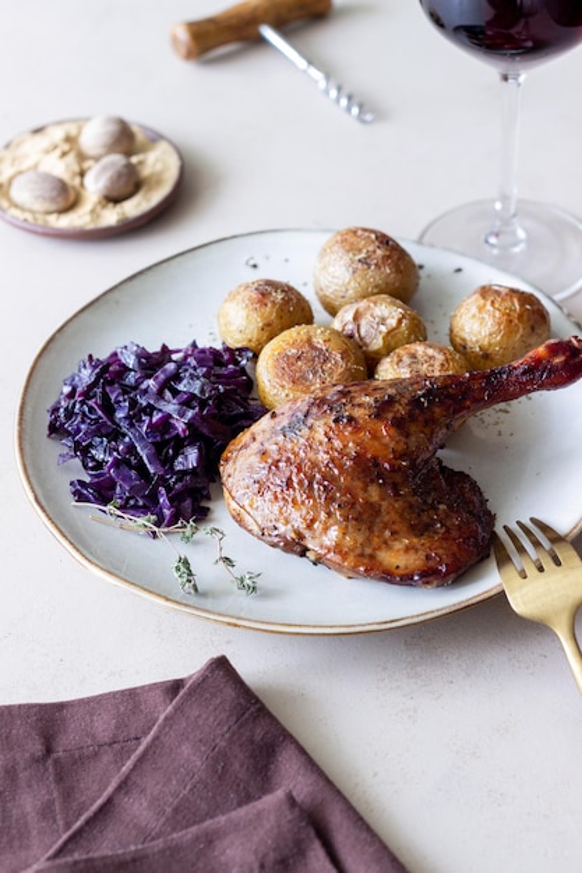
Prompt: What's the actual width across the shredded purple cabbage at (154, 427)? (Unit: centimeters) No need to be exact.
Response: around 9 cm

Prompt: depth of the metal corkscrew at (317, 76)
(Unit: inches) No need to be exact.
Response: around 40 in

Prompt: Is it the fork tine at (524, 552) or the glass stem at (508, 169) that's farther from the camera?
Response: the glass stem

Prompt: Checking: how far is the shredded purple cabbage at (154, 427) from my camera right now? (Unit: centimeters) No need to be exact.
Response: around 73 cm

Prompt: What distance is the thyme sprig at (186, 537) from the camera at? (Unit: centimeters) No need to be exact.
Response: around 68 cm

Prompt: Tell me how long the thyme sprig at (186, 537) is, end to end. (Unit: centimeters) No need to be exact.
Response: around 8 cm

